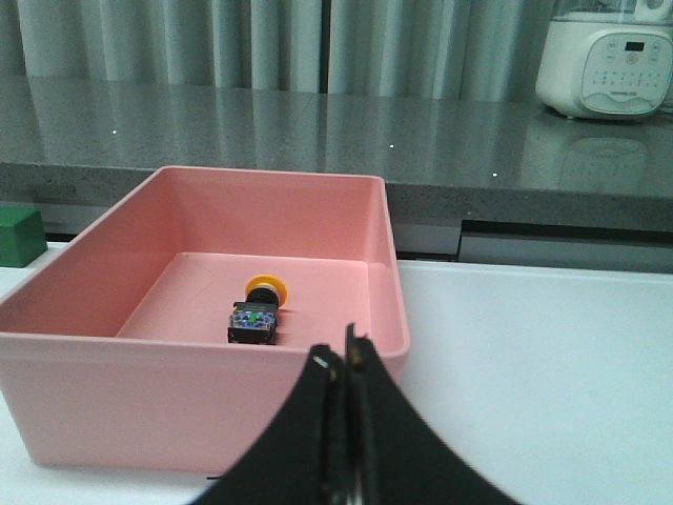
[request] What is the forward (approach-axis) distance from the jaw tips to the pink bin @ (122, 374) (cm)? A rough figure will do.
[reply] 15 cm.
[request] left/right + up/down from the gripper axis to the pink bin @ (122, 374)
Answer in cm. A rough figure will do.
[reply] 12 cm to the left / 10 cm down.
